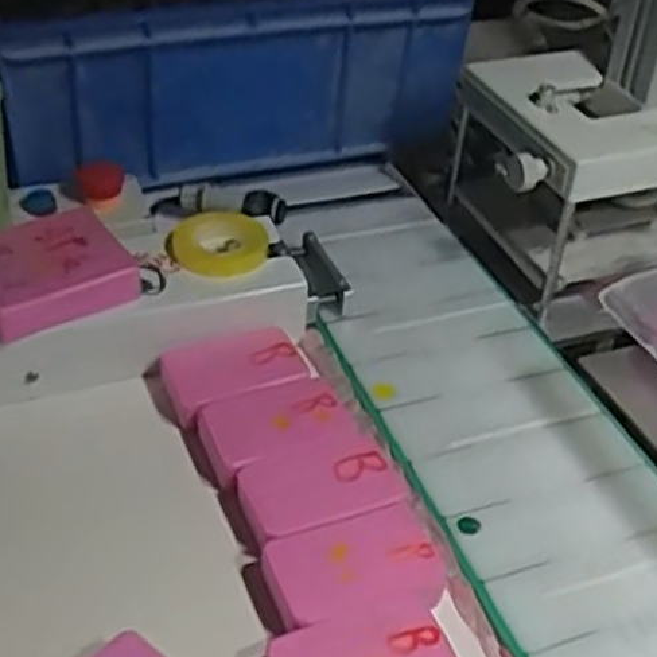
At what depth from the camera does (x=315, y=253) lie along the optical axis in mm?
604

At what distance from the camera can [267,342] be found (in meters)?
0.531

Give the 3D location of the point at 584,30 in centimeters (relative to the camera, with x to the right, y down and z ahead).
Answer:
(16.1, -18.7, 62.8)

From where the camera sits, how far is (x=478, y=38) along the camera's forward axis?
3.154 feet

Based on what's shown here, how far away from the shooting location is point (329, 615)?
0.399 m

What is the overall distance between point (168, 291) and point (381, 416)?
0.131 metres

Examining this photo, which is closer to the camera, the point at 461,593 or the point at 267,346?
the point at 461,593

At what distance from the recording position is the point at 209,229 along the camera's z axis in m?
0.551

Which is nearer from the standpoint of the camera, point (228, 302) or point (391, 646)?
point (391, 646)

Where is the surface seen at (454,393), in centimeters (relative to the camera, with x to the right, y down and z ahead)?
(6.7, 3.5, 52.9)

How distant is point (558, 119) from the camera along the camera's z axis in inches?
22.61

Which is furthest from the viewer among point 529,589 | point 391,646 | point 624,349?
point 624,349

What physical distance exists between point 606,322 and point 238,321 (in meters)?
0.230

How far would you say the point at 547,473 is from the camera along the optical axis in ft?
1.594

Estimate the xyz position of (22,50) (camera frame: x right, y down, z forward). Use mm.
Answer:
(-179, -163, 578)

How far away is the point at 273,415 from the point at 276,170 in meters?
0.275

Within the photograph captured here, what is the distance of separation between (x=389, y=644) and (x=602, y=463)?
0.530 feet

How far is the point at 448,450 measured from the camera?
1.627 feet

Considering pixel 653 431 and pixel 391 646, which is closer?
pixel 391 646

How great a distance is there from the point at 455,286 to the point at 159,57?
23.4cm

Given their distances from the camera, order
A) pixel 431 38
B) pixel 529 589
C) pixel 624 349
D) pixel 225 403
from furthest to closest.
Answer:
pixel 431 38 → pixel 624 349 → pixel 225 403 → pixel 529 589

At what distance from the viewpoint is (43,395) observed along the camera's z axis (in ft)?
1.714

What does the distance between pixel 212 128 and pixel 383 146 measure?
0.435ft
